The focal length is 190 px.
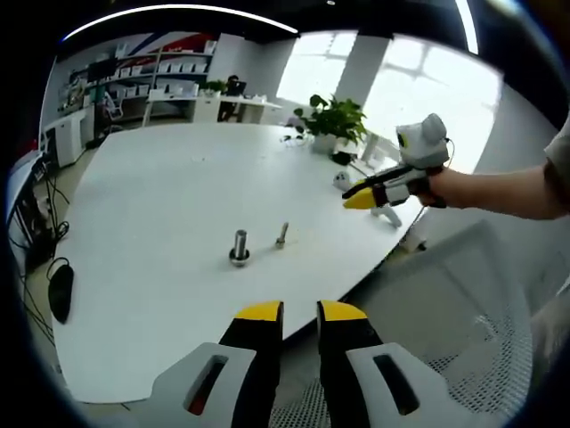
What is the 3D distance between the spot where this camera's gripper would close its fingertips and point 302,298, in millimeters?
194

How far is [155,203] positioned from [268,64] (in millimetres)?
5631

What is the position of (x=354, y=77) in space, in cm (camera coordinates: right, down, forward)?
(95.6, -241.4, 249.9)

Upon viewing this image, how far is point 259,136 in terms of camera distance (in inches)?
38.46

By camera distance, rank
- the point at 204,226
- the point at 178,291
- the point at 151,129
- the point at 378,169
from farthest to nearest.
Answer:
the point at 378,169, the point at 151,129, the point at 204,226, the point at 178,291

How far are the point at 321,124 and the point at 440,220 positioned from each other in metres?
2.106

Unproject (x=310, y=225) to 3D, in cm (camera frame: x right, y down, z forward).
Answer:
(2.9, 1.9, 46.8)

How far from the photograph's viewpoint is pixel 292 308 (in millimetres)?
277

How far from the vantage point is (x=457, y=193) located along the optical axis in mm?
201

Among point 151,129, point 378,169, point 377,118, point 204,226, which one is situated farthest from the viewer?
point 377,118

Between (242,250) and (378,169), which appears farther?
(378,169)

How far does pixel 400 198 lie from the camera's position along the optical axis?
233 mm

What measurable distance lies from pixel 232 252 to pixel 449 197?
36.4 centimetres

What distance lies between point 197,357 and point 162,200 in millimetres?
444

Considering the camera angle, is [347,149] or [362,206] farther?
[347,149]

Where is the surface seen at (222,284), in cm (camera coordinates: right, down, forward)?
(-12.2, 10.8, 27.2)

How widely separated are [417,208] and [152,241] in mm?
1082

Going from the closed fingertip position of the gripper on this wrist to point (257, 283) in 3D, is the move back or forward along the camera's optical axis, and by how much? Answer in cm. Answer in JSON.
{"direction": "forward", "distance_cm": 17.3}

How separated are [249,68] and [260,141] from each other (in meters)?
5.471

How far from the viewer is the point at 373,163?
1283 millimetres

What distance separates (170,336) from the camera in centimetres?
17.5

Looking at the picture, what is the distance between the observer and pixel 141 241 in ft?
0.877

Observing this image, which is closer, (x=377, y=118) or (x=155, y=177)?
(x=155, y=177)

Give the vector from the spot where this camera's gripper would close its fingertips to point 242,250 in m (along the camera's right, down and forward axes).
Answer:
(-0.089, 0.003, 0.174)

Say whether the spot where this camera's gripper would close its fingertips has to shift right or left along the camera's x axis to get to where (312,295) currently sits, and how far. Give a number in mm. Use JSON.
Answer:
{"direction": "right", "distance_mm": 26}

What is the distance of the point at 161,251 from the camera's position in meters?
0.272

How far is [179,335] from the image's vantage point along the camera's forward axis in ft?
0.596
